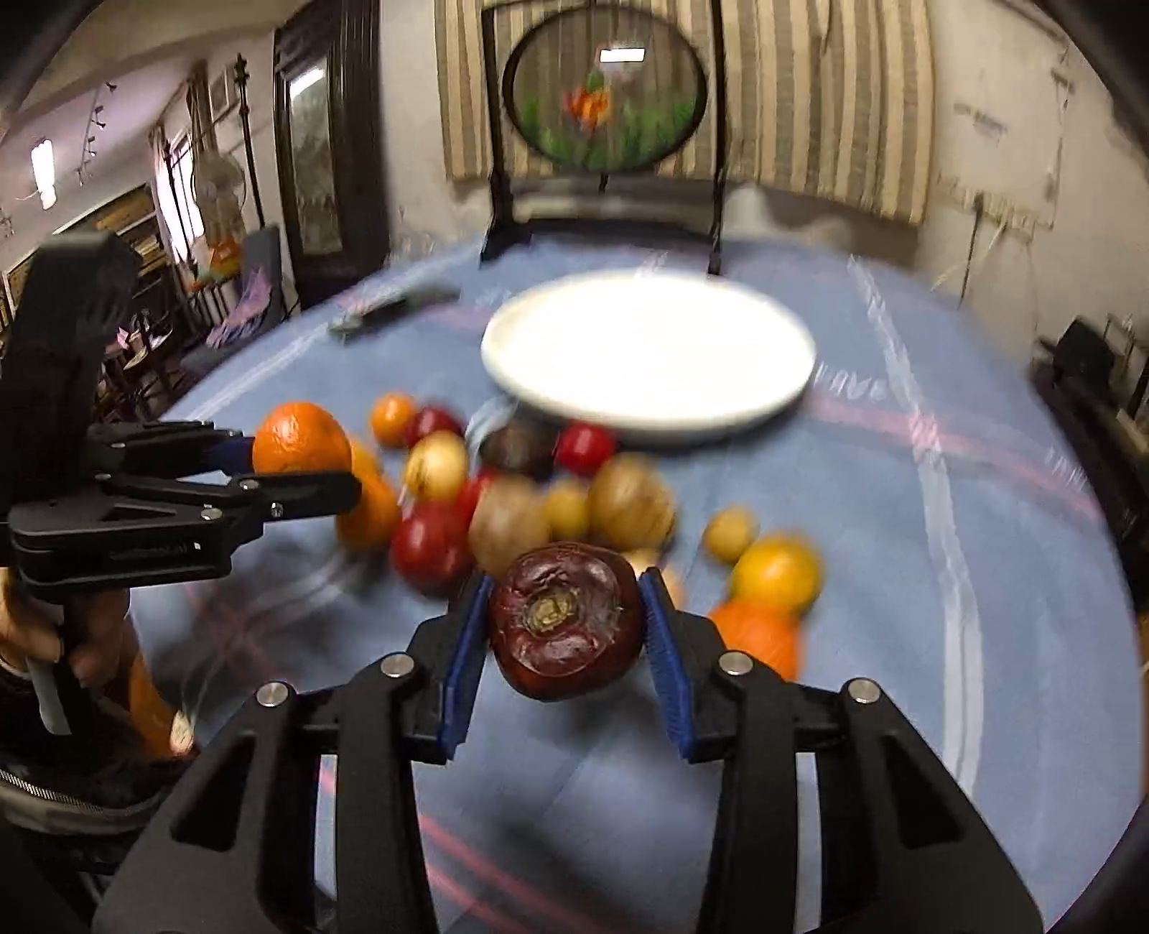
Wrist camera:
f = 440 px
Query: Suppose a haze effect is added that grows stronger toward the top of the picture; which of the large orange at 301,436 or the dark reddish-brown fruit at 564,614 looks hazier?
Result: the large orange
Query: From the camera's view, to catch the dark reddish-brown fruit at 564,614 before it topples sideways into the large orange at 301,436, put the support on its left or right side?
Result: left
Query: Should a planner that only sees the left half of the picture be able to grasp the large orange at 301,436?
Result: yes
